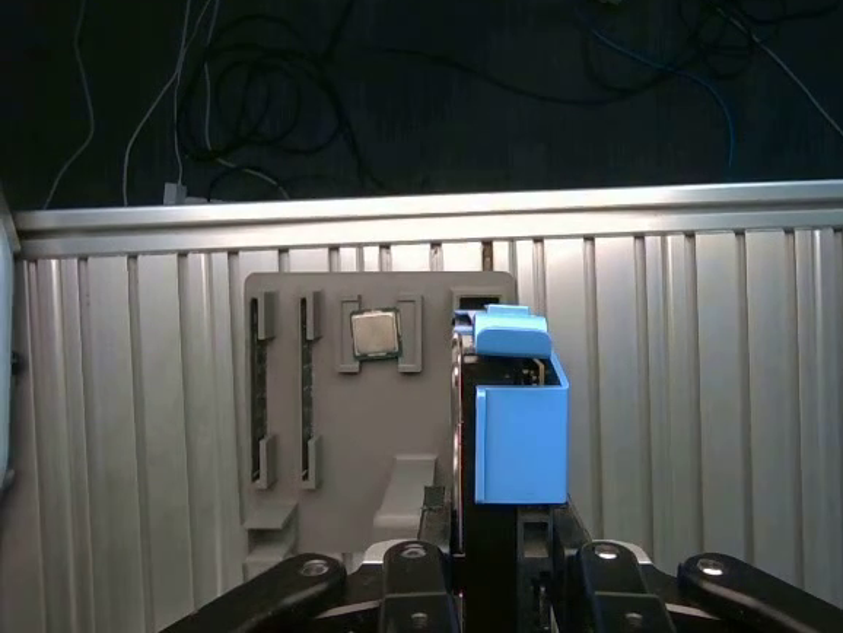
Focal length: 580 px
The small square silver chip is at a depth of 431 mm.
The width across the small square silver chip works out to 35 mm.
